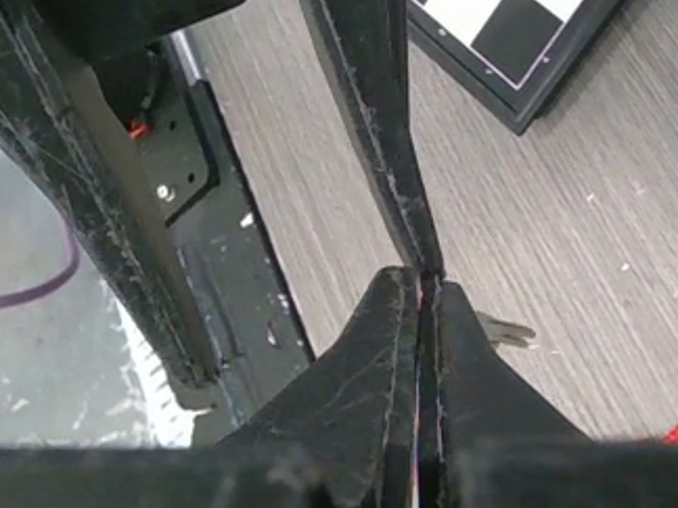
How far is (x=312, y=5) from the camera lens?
144 mm

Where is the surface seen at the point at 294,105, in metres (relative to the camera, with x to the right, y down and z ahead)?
(-0.024, -0.084, 0.513)

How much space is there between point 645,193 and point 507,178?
0.07m

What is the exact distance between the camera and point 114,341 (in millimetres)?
596

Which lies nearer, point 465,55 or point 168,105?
point 465,55

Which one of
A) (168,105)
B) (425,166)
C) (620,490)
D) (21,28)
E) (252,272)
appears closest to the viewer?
(620,490)

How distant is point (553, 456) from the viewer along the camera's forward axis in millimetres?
34

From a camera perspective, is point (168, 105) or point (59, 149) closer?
point (59, 149)

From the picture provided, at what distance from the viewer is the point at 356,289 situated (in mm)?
473

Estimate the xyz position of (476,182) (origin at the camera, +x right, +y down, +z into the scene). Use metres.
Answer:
(0.066, -0.034, 0.428)

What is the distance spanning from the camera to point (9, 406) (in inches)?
26.41

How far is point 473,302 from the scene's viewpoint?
424 mm

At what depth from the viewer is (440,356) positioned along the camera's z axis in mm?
104

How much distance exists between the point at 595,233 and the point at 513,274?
0.04 meters

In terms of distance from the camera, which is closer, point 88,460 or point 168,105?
point 88,460

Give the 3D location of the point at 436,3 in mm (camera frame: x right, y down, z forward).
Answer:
(47, -121, 426)

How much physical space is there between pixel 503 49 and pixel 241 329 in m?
0.22

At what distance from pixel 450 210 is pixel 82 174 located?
0.30 m

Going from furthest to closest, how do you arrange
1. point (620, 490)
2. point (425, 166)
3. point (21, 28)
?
point (425, 166)
point (21, 28)
point (620, 490)

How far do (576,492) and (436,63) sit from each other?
1.411 feet

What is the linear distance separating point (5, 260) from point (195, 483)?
69.9cm

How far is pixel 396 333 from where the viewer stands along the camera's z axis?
11.2cm

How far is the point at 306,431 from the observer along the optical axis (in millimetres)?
84
